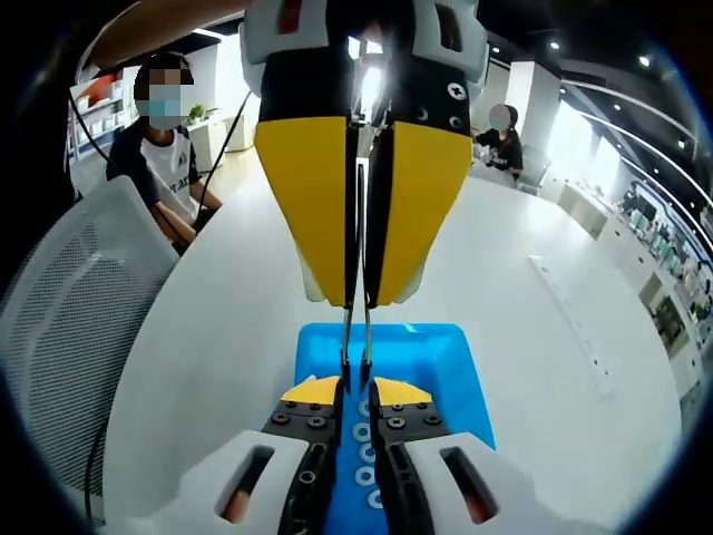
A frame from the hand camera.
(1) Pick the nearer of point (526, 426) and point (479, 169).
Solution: point (526, 426)
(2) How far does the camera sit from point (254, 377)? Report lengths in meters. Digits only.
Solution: 0.170
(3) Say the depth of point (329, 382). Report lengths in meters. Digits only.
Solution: 0.094
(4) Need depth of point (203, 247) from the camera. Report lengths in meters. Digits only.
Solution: 0.285
